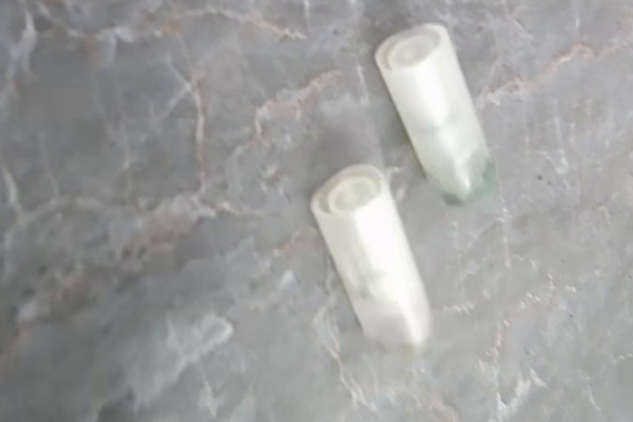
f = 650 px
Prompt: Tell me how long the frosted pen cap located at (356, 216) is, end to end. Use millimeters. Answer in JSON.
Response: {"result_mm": 36}

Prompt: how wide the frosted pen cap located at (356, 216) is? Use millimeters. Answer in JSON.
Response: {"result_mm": 15}

